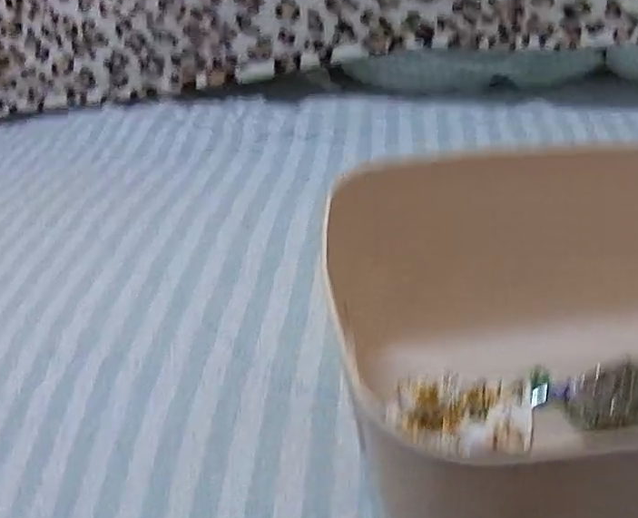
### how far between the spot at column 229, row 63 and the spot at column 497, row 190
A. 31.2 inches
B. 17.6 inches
B

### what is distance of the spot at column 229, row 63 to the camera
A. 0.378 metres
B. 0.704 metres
B

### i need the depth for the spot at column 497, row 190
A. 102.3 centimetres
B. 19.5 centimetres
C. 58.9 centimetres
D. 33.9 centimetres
D

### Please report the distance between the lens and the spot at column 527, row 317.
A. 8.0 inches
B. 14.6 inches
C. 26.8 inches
B

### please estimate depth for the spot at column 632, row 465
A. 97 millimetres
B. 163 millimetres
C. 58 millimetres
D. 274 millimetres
B

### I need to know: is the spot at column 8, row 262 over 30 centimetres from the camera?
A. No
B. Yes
B

